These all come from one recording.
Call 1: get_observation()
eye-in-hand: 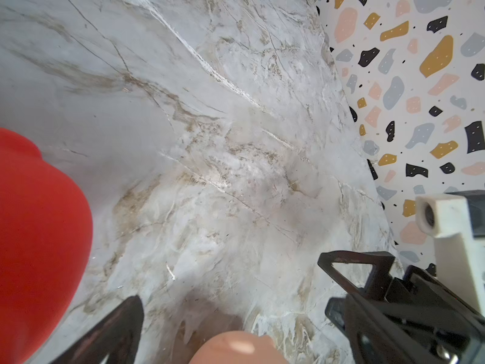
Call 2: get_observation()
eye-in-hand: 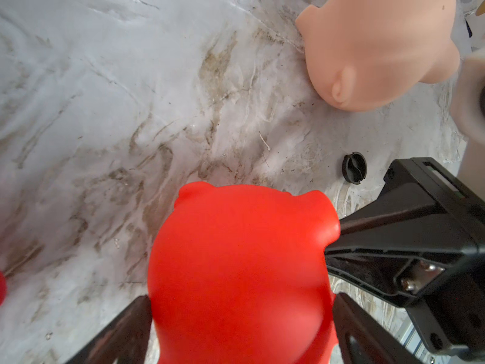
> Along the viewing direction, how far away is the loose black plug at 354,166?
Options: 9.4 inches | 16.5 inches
9.4 inches
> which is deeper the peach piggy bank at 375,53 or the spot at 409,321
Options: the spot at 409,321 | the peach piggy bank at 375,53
the spot at 409,321
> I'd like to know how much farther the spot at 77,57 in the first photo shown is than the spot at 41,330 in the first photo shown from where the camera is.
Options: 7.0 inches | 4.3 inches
4.3 inches
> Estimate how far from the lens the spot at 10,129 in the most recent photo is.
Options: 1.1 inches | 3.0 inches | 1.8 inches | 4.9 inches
4.9 inches
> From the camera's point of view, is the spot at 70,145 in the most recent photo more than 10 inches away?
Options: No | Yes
No
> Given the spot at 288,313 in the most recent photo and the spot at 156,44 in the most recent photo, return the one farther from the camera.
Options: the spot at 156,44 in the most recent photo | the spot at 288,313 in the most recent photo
the spot at 156,44 in the most recent photo
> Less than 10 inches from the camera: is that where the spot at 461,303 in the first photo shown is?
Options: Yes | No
Yes
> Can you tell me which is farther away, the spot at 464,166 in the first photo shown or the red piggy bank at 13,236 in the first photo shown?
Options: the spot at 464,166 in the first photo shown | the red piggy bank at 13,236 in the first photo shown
the spot at 464,166 in the first photo shown
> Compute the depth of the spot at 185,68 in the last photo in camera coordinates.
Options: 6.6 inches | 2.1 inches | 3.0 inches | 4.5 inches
6.6 inches
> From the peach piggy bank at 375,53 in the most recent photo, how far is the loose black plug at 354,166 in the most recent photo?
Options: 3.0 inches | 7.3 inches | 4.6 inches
4.6 inches
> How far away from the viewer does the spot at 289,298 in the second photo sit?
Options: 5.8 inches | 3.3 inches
3.3 inches
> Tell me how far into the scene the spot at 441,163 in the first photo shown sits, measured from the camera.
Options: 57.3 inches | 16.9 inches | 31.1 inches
16.9 inches
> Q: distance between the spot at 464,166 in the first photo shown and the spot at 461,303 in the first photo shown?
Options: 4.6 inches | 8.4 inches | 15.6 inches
15.6 inches
